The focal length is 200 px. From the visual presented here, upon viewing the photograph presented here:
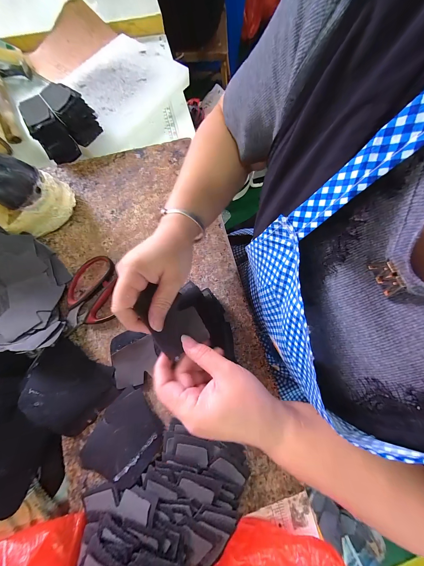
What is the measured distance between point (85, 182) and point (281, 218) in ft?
1.237

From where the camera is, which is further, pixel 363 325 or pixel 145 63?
pixel 145 63

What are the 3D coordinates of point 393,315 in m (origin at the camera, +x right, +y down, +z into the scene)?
(0.123, 0.022, 0.138)

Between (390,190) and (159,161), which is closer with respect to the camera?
(390,190)

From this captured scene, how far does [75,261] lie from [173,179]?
0.734 feet

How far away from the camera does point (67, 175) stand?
1.219 feet

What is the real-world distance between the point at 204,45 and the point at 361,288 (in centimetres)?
142.0

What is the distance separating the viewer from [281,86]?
6.71 inches

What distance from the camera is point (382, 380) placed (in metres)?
0.139

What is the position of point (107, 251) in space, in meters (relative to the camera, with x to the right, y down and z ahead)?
(-0.174, -0.053, 0.338)

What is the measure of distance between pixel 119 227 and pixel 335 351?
0.352 m

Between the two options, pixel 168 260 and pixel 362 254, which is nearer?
pixel 362 254

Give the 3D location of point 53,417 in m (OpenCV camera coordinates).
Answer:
(-0.201, 0.169, 0.256)

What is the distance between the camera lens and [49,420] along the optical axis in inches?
10.08

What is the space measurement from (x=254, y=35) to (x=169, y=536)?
2342mm

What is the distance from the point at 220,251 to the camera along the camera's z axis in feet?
1.131

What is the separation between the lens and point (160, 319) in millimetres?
205

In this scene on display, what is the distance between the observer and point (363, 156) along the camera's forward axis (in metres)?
0.121

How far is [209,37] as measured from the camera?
0.954 meters

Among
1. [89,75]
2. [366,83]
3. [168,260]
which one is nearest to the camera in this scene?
[366,83]

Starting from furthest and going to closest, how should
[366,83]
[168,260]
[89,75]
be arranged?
[89,75] > [168,260] > [366,83]

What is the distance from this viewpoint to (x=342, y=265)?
0.482ft

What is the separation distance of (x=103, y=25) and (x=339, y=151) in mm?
701
